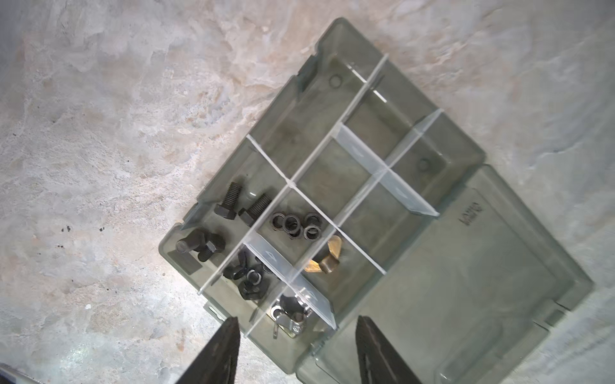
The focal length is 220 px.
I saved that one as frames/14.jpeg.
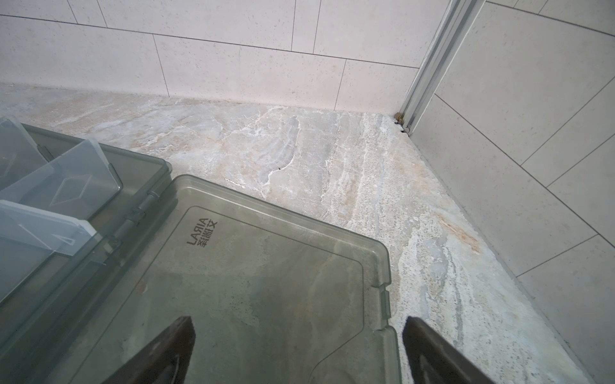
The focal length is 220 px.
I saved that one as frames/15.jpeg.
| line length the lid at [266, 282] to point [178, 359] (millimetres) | 99 |
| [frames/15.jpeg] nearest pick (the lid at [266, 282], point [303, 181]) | lid at [266, 282] |
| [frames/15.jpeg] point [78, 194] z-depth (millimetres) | 184 |
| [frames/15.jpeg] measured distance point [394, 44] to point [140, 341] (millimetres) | 504 |
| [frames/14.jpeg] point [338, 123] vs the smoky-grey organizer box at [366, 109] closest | point [338, 123] |
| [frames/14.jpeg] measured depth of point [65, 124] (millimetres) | 285 |
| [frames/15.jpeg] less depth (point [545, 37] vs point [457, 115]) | point [545, 37] |
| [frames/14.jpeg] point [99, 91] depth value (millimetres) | 280 |
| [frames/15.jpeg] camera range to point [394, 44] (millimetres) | 380 |
